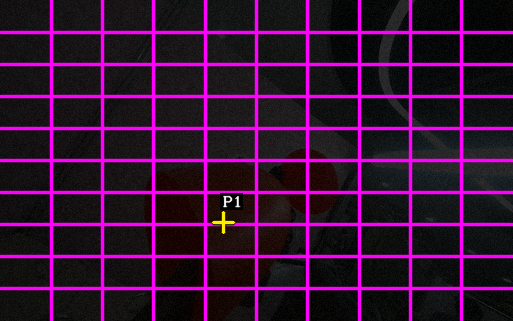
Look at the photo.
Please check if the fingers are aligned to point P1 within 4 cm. yes
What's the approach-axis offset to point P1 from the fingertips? 1.6 cm
